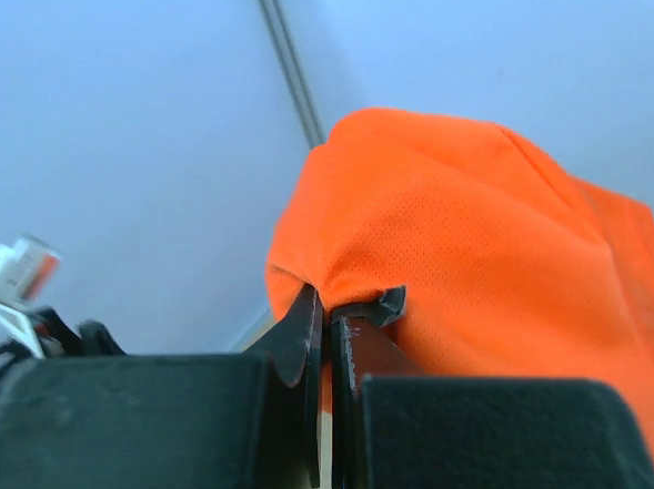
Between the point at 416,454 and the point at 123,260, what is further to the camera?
the point at 123,260

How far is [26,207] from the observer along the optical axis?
0.57 metres

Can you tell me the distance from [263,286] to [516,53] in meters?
0.64

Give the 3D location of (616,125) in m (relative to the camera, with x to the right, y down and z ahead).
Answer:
(0.358, -0.147, 0.524)

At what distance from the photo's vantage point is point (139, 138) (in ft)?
2.13

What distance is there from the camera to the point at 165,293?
0.76 m

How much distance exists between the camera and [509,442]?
0.03 metres

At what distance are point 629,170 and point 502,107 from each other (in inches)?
7.22

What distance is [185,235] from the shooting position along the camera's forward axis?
0.76m

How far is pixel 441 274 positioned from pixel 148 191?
2.108 ft

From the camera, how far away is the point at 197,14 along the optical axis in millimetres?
660

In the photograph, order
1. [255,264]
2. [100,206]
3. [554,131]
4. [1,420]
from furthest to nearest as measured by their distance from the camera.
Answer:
[255,264], [100,206], [554,131], [1,420]

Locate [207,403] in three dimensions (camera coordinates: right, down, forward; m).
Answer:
(-0.010, 0.013, 0.037)

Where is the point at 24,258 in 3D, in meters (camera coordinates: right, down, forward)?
(-0.181, 0.009, 0.263)

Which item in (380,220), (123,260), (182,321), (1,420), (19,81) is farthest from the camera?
(182,321)

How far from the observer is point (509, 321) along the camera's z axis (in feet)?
0.46

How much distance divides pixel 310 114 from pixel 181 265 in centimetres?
38.4

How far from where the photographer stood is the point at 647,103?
1.588 ft

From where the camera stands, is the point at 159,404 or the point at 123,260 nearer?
the point at 159,404

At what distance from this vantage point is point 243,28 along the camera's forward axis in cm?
72.5

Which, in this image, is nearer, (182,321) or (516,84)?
(516,84)

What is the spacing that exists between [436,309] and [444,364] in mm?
16

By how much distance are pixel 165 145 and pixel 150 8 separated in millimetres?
192
